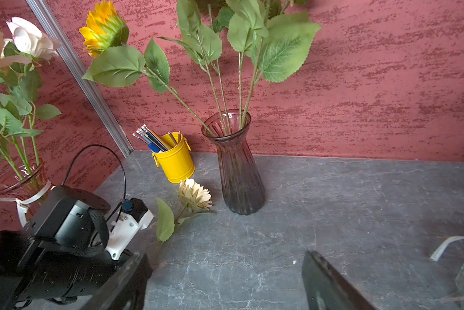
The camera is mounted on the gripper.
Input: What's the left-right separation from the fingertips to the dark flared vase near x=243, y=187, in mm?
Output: 41 right
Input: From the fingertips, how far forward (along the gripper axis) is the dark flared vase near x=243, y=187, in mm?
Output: 291
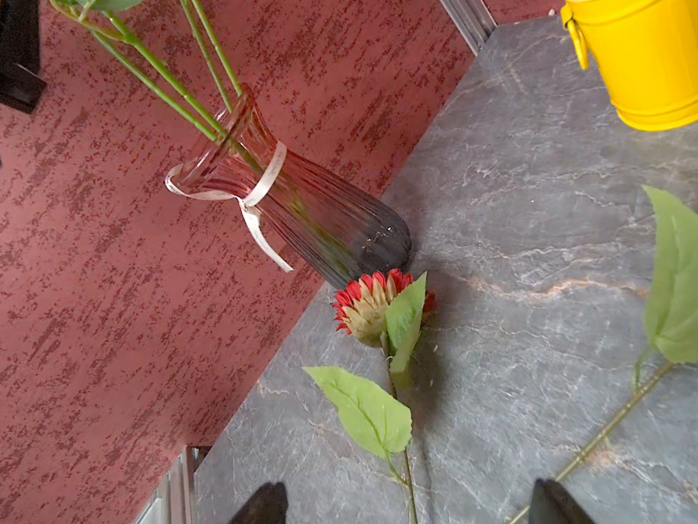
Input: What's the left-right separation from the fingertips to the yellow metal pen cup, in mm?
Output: 159 right
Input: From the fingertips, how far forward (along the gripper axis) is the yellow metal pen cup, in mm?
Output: 222
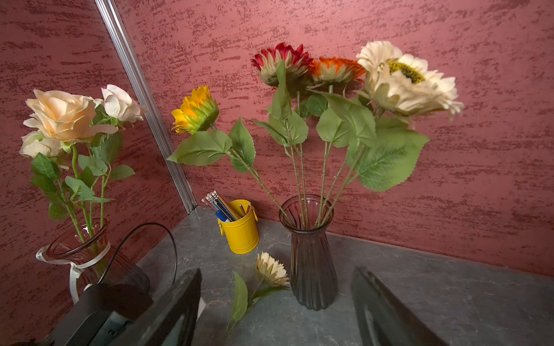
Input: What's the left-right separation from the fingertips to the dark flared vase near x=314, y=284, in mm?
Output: 77 right
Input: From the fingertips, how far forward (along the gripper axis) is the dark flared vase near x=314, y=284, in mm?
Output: 182
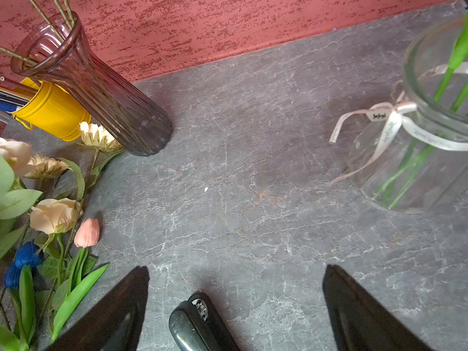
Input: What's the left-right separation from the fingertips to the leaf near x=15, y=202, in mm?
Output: 342 left
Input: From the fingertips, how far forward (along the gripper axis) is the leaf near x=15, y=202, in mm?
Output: 200
